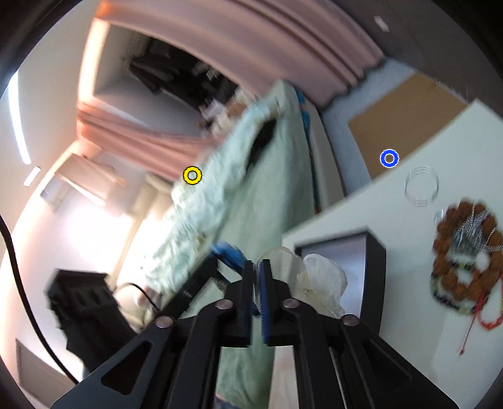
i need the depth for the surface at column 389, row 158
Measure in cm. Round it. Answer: The camera is 68 centimetres from the surface at column 389, row 158.
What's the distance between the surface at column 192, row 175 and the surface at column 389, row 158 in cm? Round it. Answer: Just about 132 centimetres.
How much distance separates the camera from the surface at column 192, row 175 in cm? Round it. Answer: Maybe 143 centimetres.
